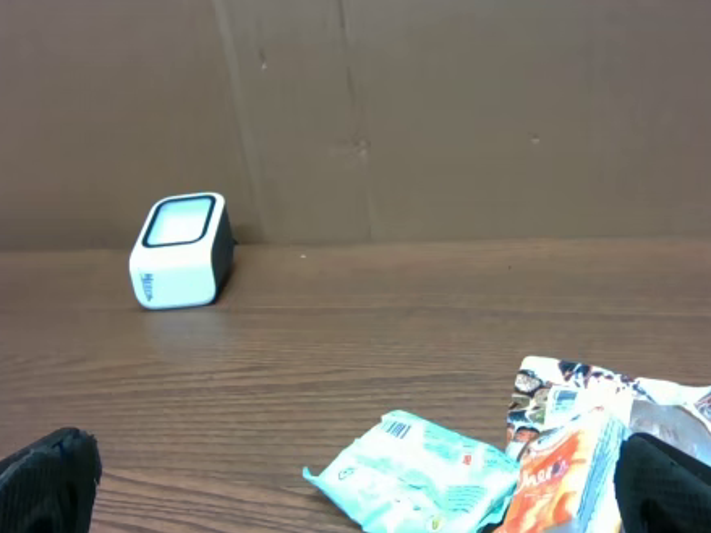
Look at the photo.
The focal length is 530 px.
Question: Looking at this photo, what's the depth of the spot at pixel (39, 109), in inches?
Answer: Roughly 28.4 in.

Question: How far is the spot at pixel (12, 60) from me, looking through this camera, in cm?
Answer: Approximately 70.0 cm.

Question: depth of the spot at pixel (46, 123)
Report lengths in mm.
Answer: I'd say 729 mm.

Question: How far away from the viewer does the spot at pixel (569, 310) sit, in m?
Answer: It's about 0.465 m away.

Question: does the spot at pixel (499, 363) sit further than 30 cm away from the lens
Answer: Yes

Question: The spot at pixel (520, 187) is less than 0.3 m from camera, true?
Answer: No

